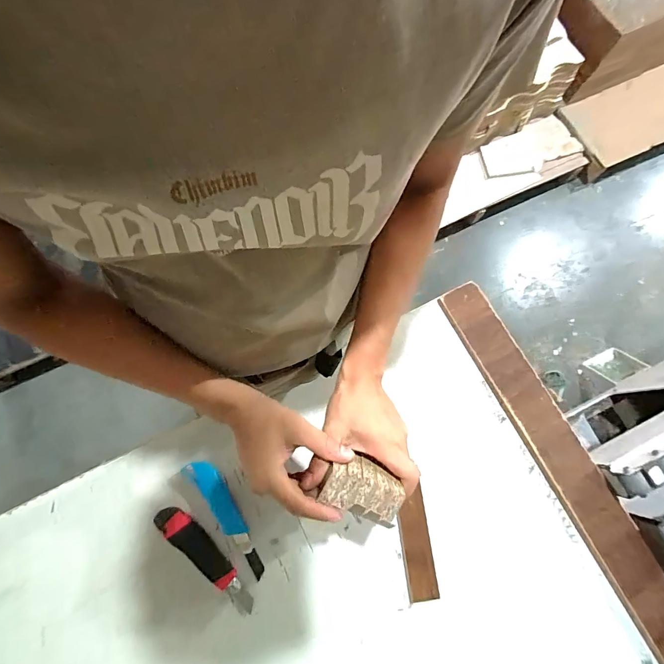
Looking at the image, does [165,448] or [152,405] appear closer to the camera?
[165,448]

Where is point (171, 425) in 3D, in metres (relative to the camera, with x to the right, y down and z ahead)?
(-0.684, 0.395, 1.539)

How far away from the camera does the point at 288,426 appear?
0.38m

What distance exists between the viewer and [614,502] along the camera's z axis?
1.752ft

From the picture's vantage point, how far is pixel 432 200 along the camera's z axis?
1.286 ft

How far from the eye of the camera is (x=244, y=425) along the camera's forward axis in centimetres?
37.7

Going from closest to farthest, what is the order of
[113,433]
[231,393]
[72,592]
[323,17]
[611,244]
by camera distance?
[323,17] → [231,393] → [72,592] → [113,433] → [611,244]

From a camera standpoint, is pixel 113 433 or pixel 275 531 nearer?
pixel 275 531

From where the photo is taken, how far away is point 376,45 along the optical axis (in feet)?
0.53

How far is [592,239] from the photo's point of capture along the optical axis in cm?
171.3

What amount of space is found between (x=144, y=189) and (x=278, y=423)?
0.26 metres

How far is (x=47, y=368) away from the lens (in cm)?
127.6

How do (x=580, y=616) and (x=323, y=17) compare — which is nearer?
(x=323, y=17)

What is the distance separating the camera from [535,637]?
1.691ft

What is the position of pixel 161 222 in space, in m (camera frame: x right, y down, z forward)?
(-0.100, -0.064, 0.209)

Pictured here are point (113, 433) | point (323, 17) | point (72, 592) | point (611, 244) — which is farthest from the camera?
point (611, 244)

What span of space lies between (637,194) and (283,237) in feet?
7.13

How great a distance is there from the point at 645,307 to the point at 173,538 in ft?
7.28

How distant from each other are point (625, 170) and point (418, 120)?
207.2 cm

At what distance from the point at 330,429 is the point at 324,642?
1.088 ft

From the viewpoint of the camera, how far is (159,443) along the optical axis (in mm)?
561

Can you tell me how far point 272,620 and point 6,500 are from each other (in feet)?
4.08

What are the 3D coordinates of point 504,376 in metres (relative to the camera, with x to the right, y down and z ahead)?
(0.266, 0.069, 0.578)
